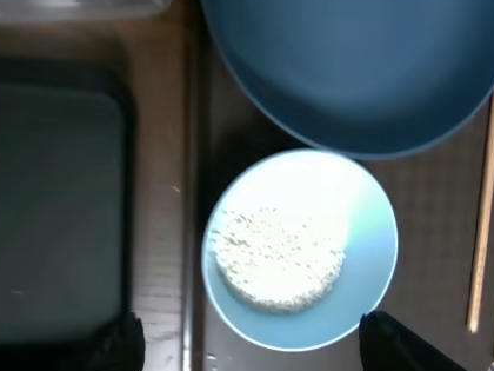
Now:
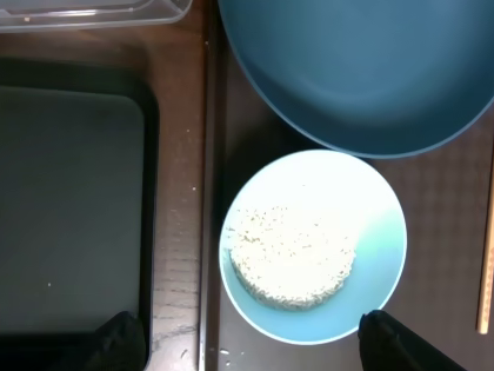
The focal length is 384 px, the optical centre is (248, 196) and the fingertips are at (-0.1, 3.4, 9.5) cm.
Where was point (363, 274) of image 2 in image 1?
[353, 275]
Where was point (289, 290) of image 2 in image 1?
[277, 294]
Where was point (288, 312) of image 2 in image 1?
[276, 317]
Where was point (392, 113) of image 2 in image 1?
[382, 110]
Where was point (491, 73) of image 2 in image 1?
[483, 72]
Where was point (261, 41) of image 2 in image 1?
[246, 34]
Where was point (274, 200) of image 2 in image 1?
[261, 202]
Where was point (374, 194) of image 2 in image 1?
[363, 193]
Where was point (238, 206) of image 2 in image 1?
[223, 208]
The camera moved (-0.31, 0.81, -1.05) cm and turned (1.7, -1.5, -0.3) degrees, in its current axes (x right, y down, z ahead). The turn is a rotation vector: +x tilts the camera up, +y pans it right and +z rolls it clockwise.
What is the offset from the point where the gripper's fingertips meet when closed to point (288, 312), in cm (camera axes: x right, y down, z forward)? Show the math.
In image 1: (276, 317)
Lens distortion: small
Corrected for the turn = (276, 317) rotated by (-1.7, 1.5, 0.3) degrees = (286, 330)
Parallax in y = 330 − 312 = 18 px
Pixels from centre = 330 − 196 = 134 px
Depth = (focal length × move down − pixels from centre × move ahead) / parallax = (384 × 0.81 − 134 × (-1.05)) / 18 = (311.04 − (-140.7)) / 18 = 451.74 / 18 = 25.1 cm
Right of the camera = (x − centre x) × depth / focal length = (288 − 248) × 25.1 / 384 = 2.6 cm
Down from the camera = (y − centre y) × depth / focal length = (312 − 196) × 25.1 / 384 = 7.6 cm
Offset = (right, down, depth) − fingertips = (2.6, 7.6, 25.1) − (-0.1, 3.4, 9.5) = (2.7, 4.2, 15.6) cm
Between the fingers? no
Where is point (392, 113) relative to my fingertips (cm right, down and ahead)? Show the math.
In image 1: (382, 110)
Lens distortion: small
Corrected for the turn = (382, 110) rotated by (-1.7, 1.5, 0.3) degrees = (393, 122)
Parallax in y = 122 − 113 = 9 px, too small to triangulate
Depth by eye ≈ 26.9 cm
Right of the camera = (x − centre x) × depth / focal length = (392 − 248) × 26.9 / 384 = 10.1 cm
Down from the camera = (y − centre y) × depth / focal length = (113 − 196) × 26.9 / 384 = -5.8 cm
Offset = (right, down, depth) − fingertips = (10.1, -5.8, 26.9) − (-0.1, 3.4, 9.5) = (10.2, -9.2, 17.4) cm
Between the fingers? no
